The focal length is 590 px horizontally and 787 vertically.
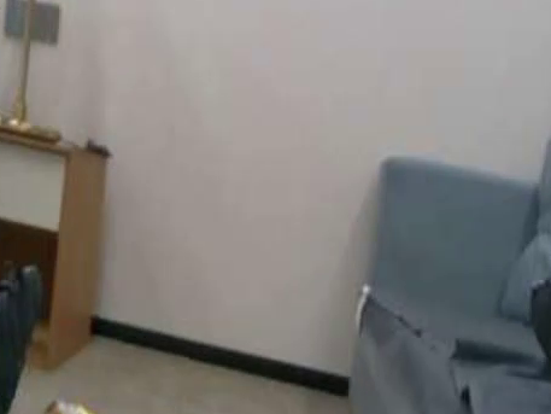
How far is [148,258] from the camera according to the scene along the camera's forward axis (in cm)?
185.8

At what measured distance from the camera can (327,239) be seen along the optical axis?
6.102 feet

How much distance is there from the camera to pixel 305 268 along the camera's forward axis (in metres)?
1.859

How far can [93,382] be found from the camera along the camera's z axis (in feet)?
4.848

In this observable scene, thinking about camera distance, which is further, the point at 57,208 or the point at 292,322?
the point at 292,322

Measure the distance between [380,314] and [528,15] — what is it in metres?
0.985

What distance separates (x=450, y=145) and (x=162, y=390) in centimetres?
102.8

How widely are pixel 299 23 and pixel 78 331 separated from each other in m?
0.967

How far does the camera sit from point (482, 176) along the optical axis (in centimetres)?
169.7

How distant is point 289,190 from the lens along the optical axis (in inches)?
73.30

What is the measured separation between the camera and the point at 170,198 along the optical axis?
186.2 centimetres

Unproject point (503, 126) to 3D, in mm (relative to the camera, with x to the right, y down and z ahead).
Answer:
(684, -177, 1855)

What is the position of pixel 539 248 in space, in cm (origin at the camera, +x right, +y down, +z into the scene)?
(67.9, 8.4, 156.7)

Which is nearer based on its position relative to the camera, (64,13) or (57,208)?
(57,208)

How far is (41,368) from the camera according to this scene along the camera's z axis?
146.5 cm

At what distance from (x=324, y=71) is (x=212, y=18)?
36.9 cm

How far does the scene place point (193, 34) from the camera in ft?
6.138

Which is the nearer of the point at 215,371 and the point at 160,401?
the point at 160,401

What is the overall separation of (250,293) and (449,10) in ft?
2.889

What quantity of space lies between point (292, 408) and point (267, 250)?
400 millimetres

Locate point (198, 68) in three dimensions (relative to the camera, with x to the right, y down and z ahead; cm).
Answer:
(-24.6, -32.1, 187.0)
